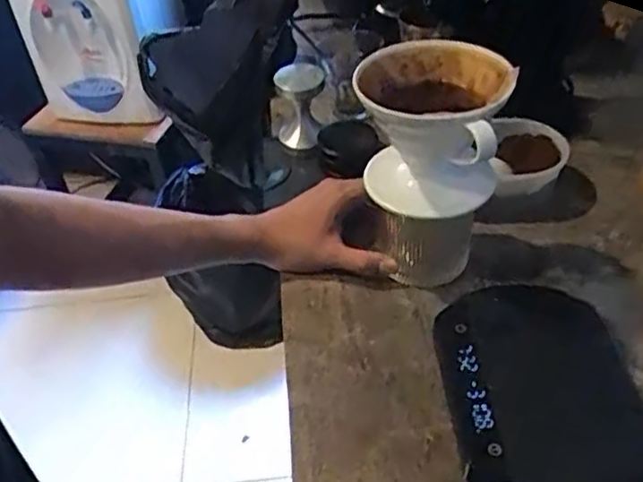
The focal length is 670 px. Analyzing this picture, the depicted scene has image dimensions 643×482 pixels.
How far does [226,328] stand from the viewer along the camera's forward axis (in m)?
1.54

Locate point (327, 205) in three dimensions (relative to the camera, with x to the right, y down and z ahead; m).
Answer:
(0.005, -0.031, 0.595)

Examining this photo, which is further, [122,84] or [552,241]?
[122,84]

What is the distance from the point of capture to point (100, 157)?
166.8cm

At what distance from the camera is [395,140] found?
19.08 inches

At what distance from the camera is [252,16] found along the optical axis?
0.79 m

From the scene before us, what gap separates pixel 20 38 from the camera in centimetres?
159.7

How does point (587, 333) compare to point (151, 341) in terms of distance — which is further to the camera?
point (151, 341)

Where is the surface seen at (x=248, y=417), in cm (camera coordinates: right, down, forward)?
(-15.8, 38.2, 145.3)

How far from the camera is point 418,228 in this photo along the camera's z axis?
52.3cm

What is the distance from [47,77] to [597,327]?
147.9cm

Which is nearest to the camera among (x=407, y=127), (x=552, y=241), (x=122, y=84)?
(x=407, y=127)

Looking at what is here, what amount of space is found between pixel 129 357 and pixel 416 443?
44.59 inches

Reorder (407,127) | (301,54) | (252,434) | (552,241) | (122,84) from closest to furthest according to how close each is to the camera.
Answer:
(407,127) → (552,241) → (301,54) → (252,434) → (122,84)

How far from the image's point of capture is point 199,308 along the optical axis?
5.196ft

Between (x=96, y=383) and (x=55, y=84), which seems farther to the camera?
(x=55, y=84)

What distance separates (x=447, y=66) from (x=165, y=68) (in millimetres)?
443

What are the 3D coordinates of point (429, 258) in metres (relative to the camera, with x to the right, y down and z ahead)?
(0.088, 0.014, 0.544)

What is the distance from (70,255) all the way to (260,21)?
1.342ft

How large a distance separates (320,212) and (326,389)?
17.2 centimetres

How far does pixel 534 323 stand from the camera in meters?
0.54

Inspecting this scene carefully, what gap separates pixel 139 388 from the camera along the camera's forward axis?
4.776ft

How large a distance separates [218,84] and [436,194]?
1.409ft
